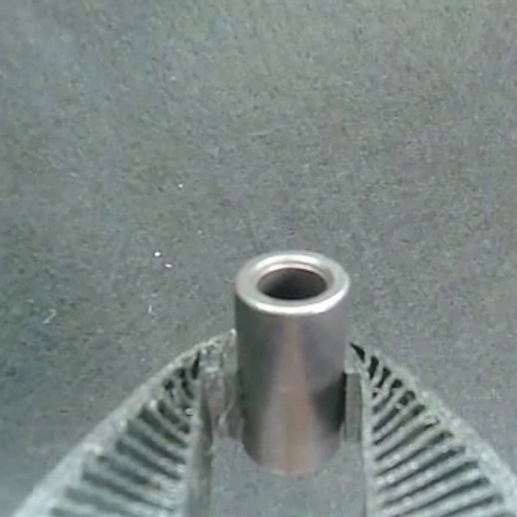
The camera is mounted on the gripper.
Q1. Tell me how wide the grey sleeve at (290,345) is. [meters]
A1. 0.018 meters

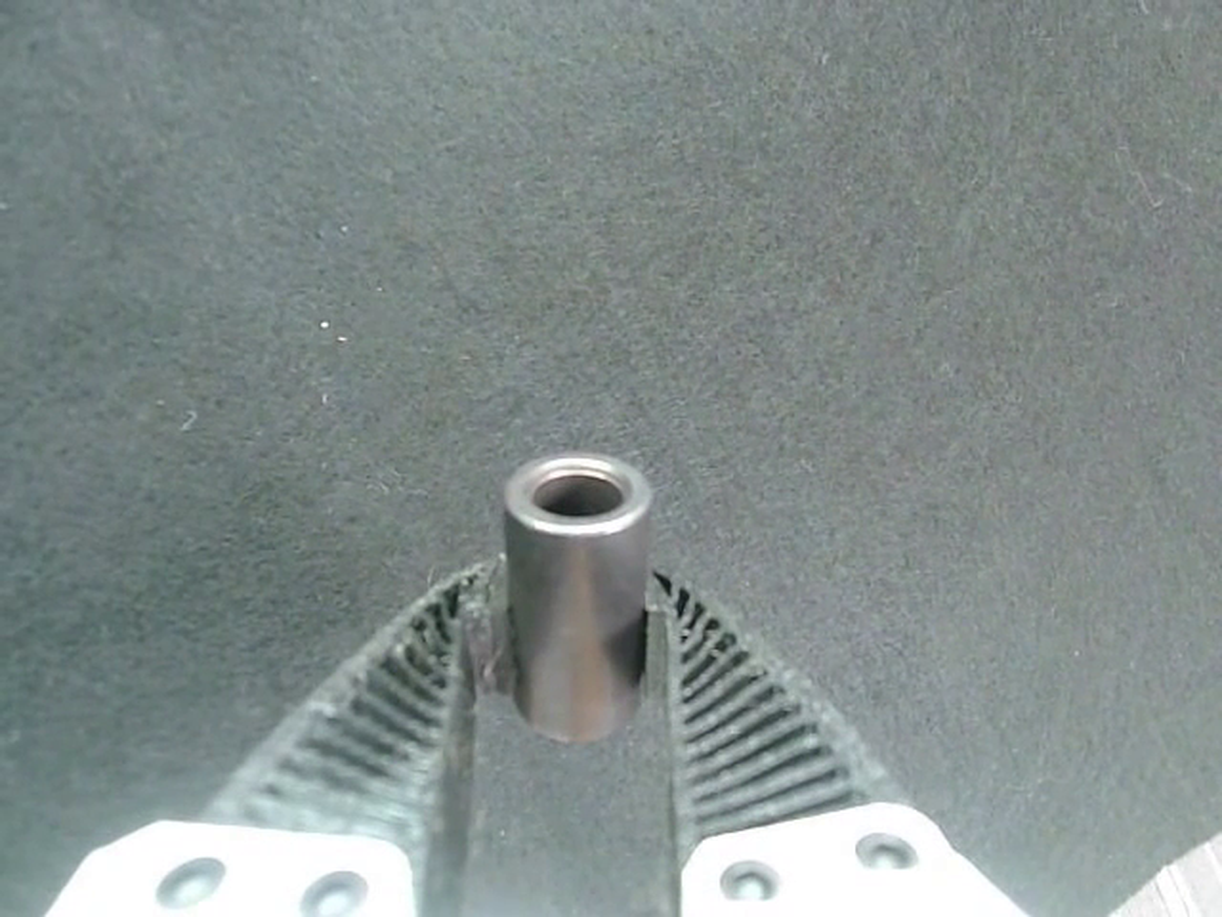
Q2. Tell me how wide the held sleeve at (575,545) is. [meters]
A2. 0.018 meters

